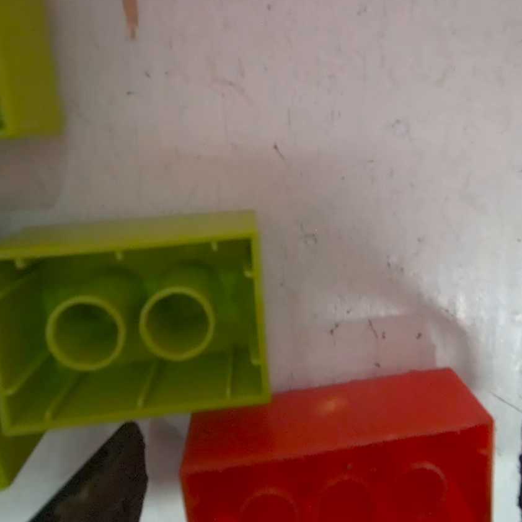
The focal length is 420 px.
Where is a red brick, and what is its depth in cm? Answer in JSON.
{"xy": [336, 491], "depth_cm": 8.9}
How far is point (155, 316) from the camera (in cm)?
7.7
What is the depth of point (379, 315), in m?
0.10
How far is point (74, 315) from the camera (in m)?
0.08
